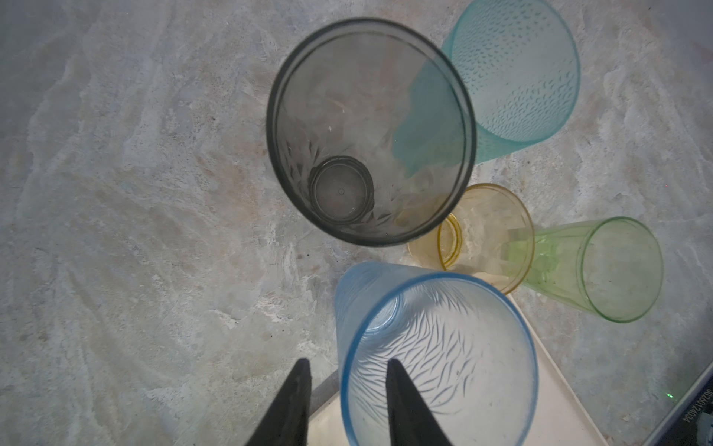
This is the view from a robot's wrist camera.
- I want to know how far the point at (186,197) is from the camera.
- The point at (186,197) sits about 21.6 cm away.
- I want to know how far the point at (128,294) is from the camera.
- The point at (128,294) sits about 20.8 cm away.
- I want to know how far the point at (519,181) is from the camera.
- The point at (519,181) sits about 26.4 cm away.
- I want to know how far the point at (219,14) is from the camera.
- The point at (219,14) sits about 22.4 cm away.
- I want to know how far the point at (472,113) is from the camera.
- The point at (472,113) sits about 10.4 cm away.
- I want to know how far the point at (100,144) is from the camera.
- The point at (100,144) sits about 20.7 cm away.
